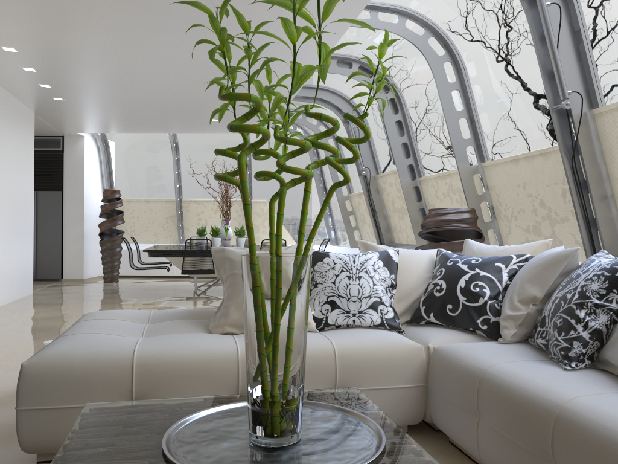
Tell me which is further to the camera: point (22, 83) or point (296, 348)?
point (22, 83)

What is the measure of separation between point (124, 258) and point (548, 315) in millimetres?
10620

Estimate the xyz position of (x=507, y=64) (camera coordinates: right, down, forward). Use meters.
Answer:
(1.78, -1.49, 4.79)

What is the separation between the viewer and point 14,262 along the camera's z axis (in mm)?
7648

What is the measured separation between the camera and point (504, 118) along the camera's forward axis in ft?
16.5

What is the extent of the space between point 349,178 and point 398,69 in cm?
555

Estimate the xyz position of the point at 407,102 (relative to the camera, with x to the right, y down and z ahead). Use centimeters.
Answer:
(126, -166, 687)

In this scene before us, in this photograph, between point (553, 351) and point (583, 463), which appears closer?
point (583, 463)

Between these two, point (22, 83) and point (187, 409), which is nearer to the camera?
point (187, 409)

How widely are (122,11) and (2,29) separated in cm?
137

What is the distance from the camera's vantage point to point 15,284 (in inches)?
303

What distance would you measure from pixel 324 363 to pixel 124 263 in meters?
10.00

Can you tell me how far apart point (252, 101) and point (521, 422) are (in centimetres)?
143

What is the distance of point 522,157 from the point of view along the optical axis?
482 centimetres

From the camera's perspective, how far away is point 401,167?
6994 mm

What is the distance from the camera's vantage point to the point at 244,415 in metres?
1.69

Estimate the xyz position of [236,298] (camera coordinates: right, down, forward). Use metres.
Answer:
(-0.39, 0.35, 2.84)

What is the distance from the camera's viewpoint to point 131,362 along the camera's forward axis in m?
2.34

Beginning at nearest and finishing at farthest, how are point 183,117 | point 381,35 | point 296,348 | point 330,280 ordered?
point 296,348
point 330,280
point 381,35
point 183,117

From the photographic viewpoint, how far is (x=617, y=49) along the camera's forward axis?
3652mm

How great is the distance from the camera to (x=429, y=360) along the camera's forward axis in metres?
2.63

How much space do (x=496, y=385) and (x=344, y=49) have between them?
17.4 ft

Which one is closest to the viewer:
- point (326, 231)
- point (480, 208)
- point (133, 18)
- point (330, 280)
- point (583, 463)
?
point (583, 463)
